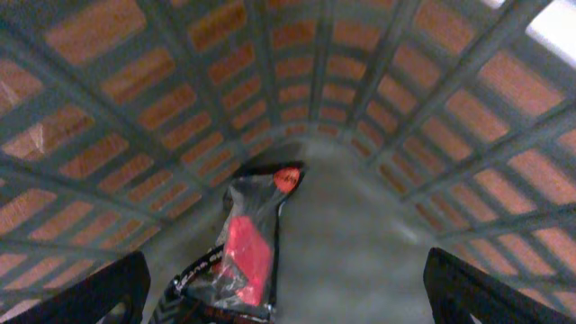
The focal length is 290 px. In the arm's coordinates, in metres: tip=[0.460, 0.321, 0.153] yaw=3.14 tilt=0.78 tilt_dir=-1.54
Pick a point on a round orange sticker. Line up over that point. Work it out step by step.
Round orange sticker: at (286, 176)
Where the gripper would land: (291, 262)
Offset right in the picture ≈ -0.004 m
Offset up in the picture ≈ 0.056 m
Picture right, in the arm's axes = (cos(yaw), sin(yaw)) = (cos(3.14), sin(3.14)) = (-1.000, 0.002)
Picture up, in the arm's axes = (-sin(yaw), cos(yaw)) = (-0.002, -1.000)
Move = offset right × picture right + offset up × picture up = -0.004 × (-1.000, 0.002) + 0.056 × (-0.002, -1.000) = (0.004, -0.056) m
Target = tip + move = (0.460, 0.321) + (0.004, -0.056) = (0.464, 0.265) m
Distance to move = √(0.004² + (-0.056)²) = 0.056 m
Lined up before the move (within 0.02 m)? 0.056 ≥ 0.02, so no
